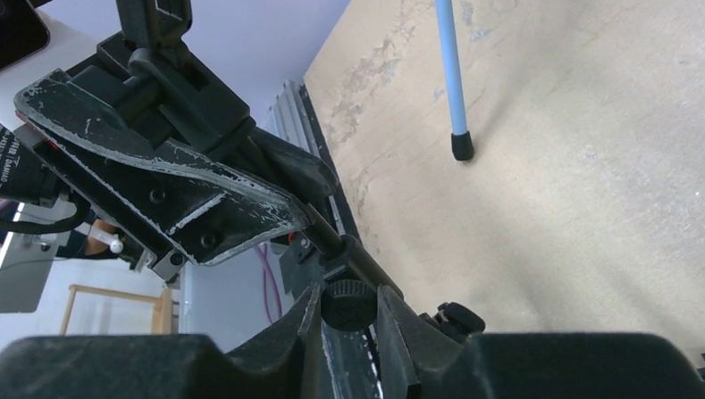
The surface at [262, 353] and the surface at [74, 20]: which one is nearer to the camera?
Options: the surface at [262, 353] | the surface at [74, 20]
the surface at [262, 353]
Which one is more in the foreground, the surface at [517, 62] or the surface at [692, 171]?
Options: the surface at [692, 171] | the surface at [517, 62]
the surface at [692, 171]
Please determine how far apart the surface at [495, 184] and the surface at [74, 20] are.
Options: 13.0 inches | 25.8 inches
25.8 inches
